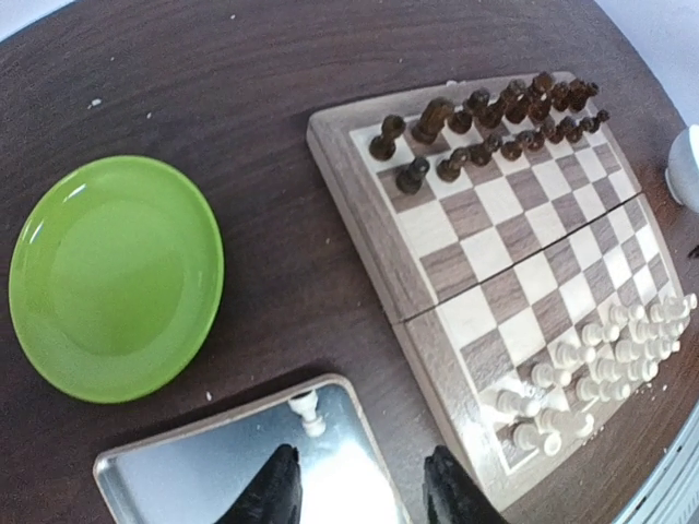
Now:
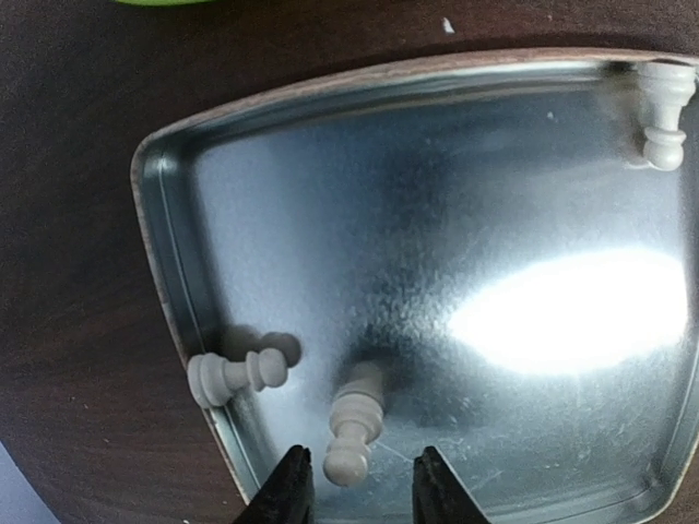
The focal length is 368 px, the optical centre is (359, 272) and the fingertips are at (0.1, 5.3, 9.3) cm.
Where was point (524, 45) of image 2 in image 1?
[241, 401]
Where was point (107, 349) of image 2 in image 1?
out of view
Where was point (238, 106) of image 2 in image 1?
[139, 443]
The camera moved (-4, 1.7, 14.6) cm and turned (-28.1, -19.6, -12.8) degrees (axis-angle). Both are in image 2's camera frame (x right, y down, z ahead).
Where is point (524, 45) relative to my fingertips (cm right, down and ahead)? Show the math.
In image 1: (241, 401)
Lens distortion: too large to triangulate
Estimated depth ≈ 7.6 cm
Right of the camera ≈ 4.3 cm
Down from the camera ≈ -5.9 cm
Offset = (right, down, depth) - fingertips = (4.3, -5.9, 7.6) - (0.1, 5.3, 9.3) = (4.2, -11.2, -1.7) cm
Would the fingertips close on that exact spot? no
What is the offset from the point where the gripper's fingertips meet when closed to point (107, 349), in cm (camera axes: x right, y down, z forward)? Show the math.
In image 1: out of view, so can't triangulate
Estimated depth ≈ 12.1 cm
Right of the camera ≈ -10.0 cm
Down from the camera ≈ 3.1 cm
Offset = (right, down, depth) - fingertips = (-10.0, 3.1, 12.1) - (0.1, 5.3, 9.3) = (-10.1, -2.2, 2.8) cm
Would the fingertips close on that exact spot? no
